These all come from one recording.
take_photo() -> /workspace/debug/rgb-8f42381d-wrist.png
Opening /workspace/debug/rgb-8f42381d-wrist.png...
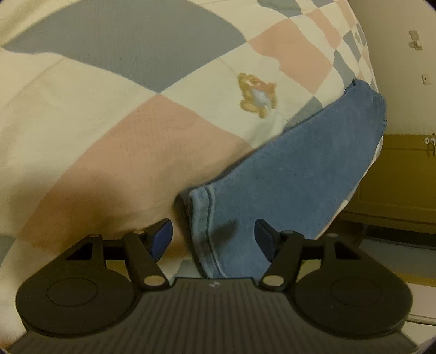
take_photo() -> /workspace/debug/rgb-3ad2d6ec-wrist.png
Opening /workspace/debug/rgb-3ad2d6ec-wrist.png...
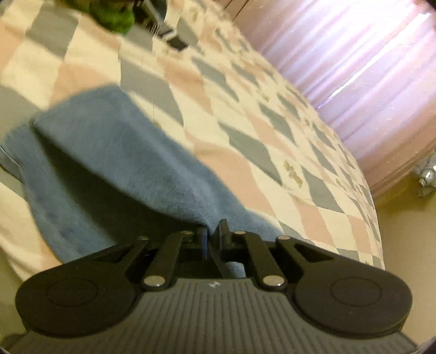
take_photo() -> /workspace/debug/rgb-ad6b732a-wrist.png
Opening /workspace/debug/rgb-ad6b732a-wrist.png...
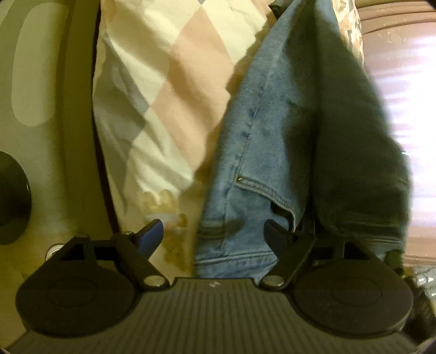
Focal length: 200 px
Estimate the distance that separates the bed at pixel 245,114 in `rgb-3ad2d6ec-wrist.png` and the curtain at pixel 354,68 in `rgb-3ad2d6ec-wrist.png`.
roughly 156.0 centimeters

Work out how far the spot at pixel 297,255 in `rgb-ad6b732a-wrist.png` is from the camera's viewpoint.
roughly 7.4 centimeters

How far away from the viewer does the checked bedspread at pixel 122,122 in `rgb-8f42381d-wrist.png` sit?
roughly 11.6 centimeters

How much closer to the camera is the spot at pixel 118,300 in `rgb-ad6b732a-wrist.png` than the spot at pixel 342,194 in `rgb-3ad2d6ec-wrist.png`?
56.5 centimeters

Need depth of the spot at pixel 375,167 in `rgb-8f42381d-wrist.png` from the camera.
roughly 140.6 centimeters

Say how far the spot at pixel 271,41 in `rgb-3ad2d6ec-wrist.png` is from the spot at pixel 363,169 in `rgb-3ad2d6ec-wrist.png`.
roughly 152.2 centimeters

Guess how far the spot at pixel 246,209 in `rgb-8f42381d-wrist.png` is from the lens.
roughly 18.3 centimeters

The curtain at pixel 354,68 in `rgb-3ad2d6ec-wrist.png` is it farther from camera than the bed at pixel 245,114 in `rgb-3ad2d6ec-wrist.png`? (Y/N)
Y

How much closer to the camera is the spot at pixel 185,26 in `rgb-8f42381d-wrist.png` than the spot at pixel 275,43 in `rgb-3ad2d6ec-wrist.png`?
136.0 centimeters

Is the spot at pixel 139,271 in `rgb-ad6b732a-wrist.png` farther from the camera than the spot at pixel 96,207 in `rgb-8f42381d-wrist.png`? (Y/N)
N

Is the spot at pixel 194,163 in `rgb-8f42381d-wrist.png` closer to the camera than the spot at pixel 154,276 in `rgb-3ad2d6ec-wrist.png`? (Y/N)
N

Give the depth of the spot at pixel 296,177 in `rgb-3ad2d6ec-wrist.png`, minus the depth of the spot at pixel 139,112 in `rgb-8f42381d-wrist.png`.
38.6 centimeters

